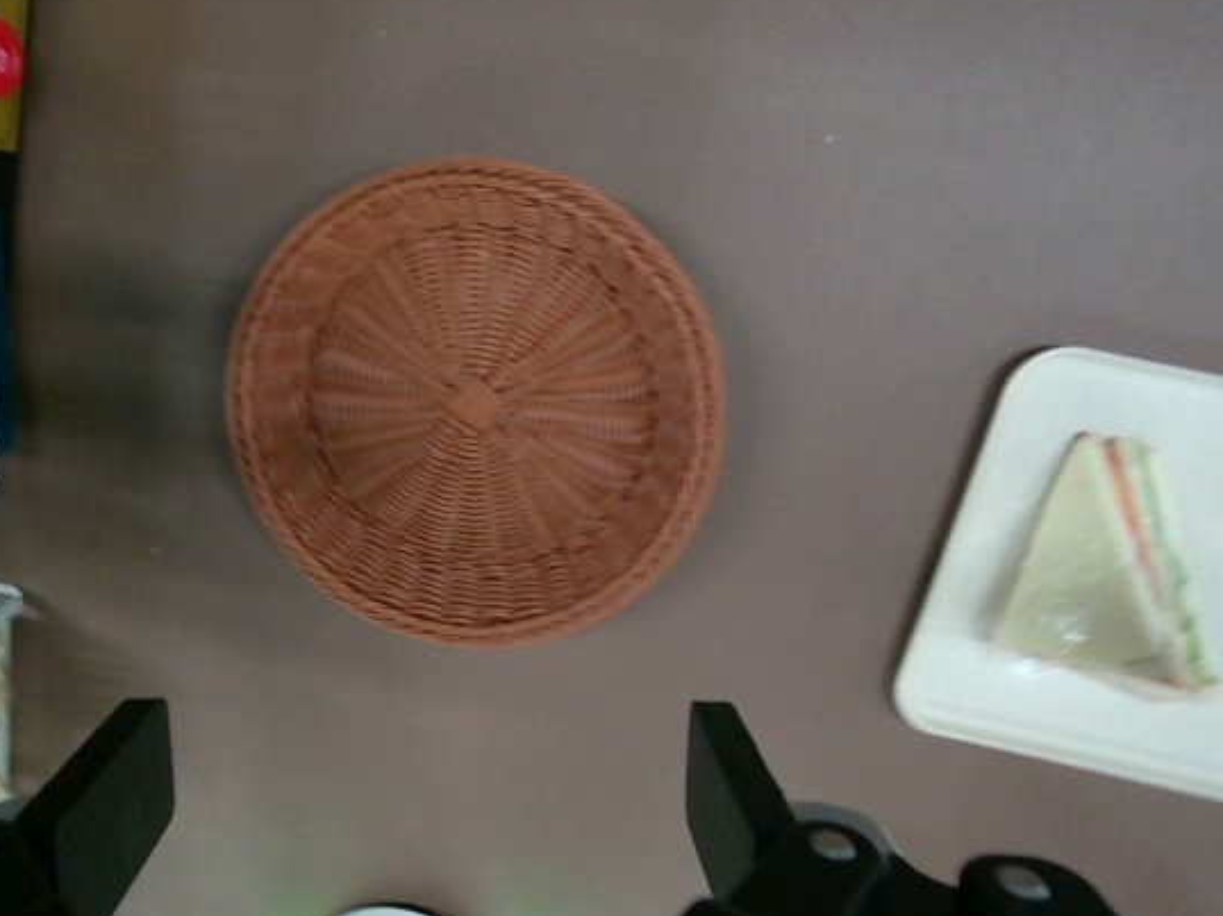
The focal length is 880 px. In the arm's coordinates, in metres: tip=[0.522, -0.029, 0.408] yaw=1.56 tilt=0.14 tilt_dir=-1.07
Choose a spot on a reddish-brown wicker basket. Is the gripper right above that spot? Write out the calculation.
Reddish-brown wicker basket: at (476, 403)
Spot straight below the gripper: (559, 366)
Error right in the picture: about -0.052 m
Error up in the picture: about -0.024 m
Picture right, in the arm's axes = (cos(yaw), sin(yaw)) = (cos(1.56), sin(1.56)) = (0.011, 1.000)
Picture up, in the arm's axes = (-sin(yaw), cos(yaw)) = (-1.000, 0.011)
Move = error right * picture right + error up * picture up = -0.052 * (0.011, 1.000) + (-0.024) * (-1.000, 0.011) = (0.023, -0.052) m
Goal = tip + move = (0.522, -0.029) + (0.023, -0.052) = (0.545, -0.081) m
Distance to move = sqrt(0.023^2 + (-0.052)^2) = 0.057 m
Lined up (within 0.02 m)? 0.057 >= 0.02, so no
